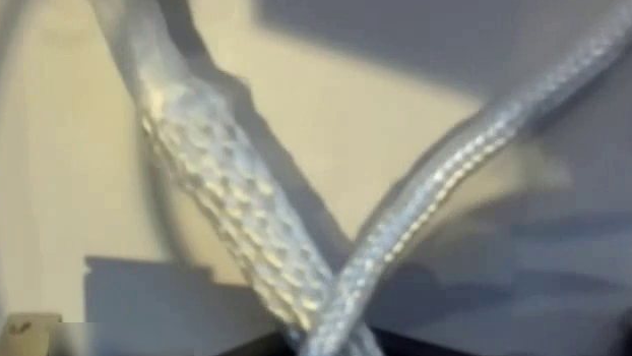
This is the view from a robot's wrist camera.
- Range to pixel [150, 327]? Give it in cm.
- 16.8 cm
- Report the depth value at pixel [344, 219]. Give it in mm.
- 155 mm
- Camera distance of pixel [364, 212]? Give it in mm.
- 153 mm
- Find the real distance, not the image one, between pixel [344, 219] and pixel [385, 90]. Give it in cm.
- 2.6 cm
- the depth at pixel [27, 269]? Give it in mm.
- 171 mm
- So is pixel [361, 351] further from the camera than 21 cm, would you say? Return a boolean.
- false
